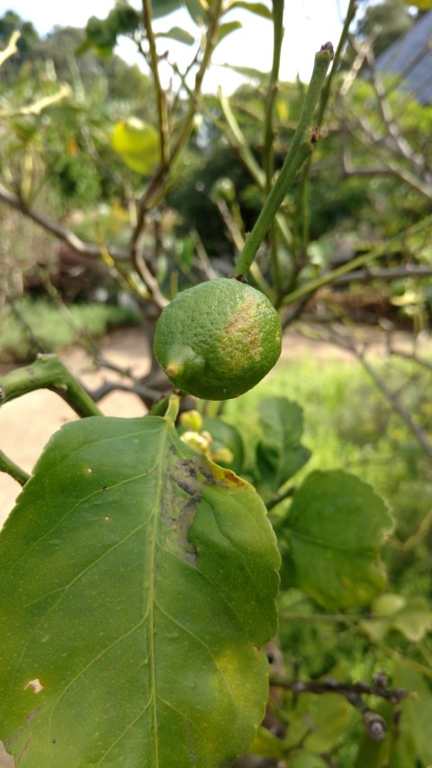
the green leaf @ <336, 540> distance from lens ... 37.0 centimetres.
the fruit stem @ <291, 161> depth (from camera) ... 23.0 centimetres.
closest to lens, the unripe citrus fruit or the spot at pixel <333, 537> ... The unripe citrus fruit.
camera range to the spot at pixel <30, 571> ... 23.9 centimetres.
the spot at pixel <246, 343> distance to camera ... 24.0 centimetres.
